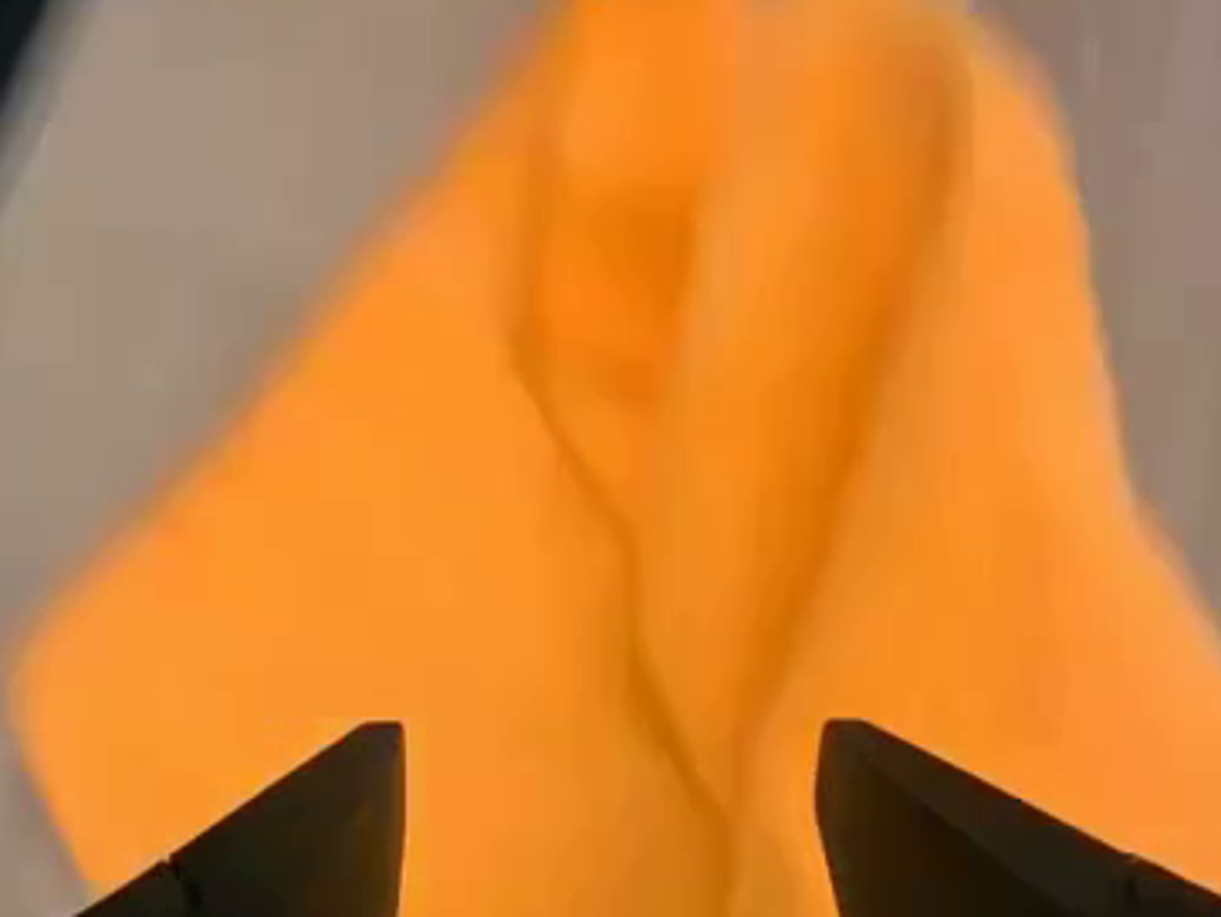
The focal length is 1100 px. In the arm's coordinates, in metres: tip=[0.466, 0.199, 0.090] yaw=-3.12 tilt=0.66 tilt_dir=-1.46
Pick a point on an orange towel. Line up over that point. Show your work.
Orange towel: pixel (657, 495)
Going straight down, the gripper lands at: (621, 827)
Gap right in the image ~ 0.007 m
Gap up in the image ~ 0.059 m
Image right, in the arm's axes = (cos(yaw), sin(yaw)) = (cos(-3.12), sin(-3.12)) = (-1.000, -0.022)
Image up, in the arm's axes = (-sin(yaw), cos(yaw)) = (0.022, -1.000)
Move = gap right * image right + gap up * image up = 0.007 * (-1.000, -0.022) + 0.059 * (0.022, -1.000) = (-0.006, -0.059) m
Goal = tip + move = (0.466, 0.199) + (-0.006, -0.059) = (0.460, 0.140) m
Length of the move = sqrt((-0.006)**2 + (-0.059)**2) = 0.059 m
Lined up to begin with (within 0.02 m)? 0.059 >= 0.02, so no
